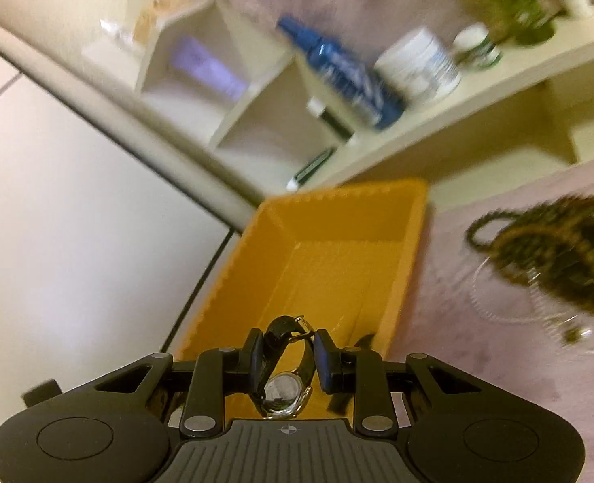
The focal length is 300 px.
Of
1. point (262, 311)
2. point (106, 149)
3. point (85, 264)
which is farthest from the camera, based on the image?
point (106, 149)

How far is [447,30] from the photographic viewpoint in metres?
0.20

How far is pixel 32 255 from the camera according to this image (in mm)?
360

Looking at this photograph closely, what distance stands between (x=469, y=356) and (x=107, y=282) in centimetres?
50.7

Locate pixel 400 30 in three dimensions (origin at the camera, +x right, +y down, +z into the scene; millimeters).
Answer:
(98, -201, 220)

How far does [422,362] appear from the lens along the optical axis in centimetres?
8.0

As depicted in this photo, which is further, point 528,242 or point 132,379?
point 528,242

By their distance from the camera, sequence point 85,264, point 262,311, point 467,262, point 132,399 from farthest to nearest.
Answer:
point 85,264
point 262,311
point 467,262
point 132,399

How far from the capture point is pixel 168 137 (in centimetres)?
48.2

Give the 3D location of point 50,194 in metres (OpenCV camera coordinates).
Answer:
(-0.432, -0.094, 0.396)

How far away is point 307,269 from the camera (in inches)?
14.32

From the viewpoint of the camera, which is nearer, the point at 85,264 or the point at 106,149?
the point at 85,264

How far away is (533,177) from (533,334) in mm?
154

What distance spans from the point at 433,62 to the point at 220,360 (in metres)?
0.26

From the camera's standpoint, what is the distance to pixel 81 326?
386 millimetres

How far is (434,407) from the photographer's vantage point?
5.7cm

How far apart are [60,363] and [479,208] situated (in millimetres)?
612

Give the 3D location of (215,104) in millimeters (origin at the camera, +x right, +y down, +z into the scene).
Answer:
(-108, -188, 369)

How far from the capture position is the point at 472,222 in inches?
9.68

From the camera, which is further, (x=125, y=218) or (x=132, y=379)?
(x=125, y=218)

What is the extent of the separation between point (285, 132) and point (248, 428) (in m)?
0.40

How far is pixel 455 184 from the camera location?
304 mm

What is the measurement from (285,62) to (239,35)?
0.08m
